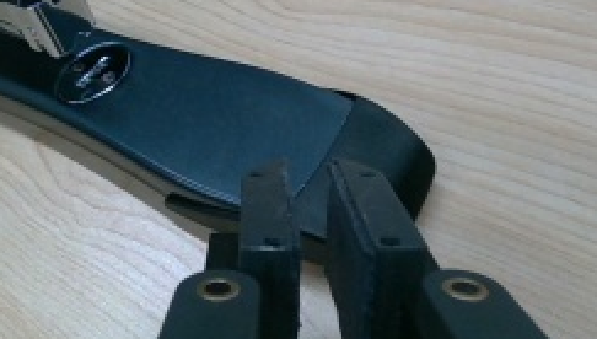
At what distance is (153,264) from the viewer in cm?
14.4

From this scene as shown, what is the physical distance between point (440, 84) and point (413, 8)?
39 mm

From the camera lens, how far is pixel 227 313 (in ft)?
0.211

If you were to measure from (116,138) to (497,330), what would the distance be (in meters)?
0.120

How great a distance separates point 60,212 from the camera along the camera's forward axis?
0.158 meters

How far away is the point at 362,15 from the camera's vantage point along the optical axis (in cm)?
19.6

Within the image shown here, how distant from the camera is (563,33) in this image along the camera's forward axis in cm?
18.0

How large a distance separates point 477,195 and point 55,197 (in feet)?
0.409

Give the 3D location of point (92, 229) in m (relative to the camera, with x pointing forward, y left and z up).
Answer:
(0.153, 0.061, -0.018)

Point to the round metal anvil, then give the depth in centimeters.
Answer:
(92, 70), 16.6 centimeters

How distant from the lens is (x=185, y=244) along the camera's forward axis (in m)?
0.147

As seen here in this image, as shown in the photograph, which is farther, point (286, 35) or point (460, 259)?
point (286, 35)

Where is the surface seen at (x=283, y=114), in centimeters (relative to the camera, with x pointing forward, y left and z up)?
(14.7, 0.4, 1.5)

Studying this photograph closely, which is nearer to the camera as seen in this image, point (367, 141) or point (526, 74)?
point (367, 141)

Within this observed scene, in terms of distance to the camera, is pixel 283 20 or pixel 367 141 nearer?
pixel 367 141

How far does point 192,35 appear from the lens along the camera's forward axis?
20.1 centimetres

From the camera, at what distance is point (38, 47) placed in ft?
0.511

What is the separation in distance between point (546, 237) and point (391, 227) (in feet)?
0.252
